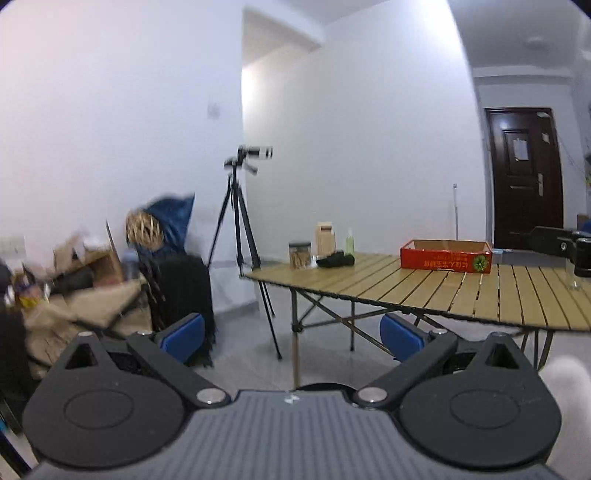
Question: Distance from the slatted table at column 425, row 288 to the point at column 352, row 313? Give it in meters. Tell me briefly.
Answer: approx 0.63 metres

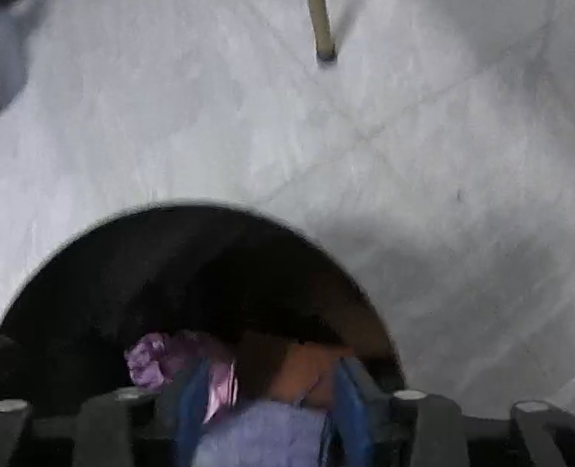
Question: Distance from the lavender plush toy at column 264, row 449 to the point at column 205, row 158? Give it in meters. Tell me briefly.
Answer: approx 0.33 metres

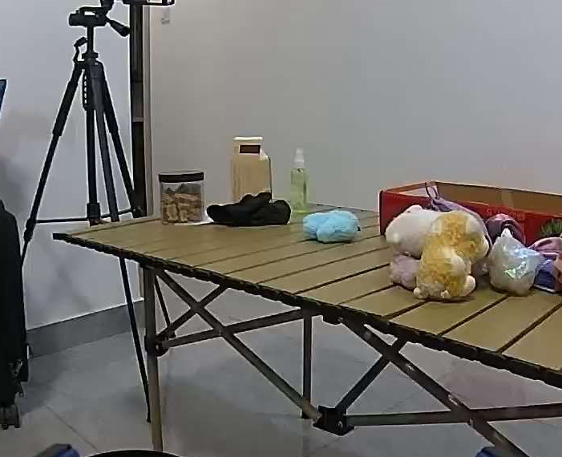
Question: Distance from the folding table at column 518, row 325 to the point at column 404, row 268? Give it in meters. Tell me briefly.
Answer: approx 0.16 metres

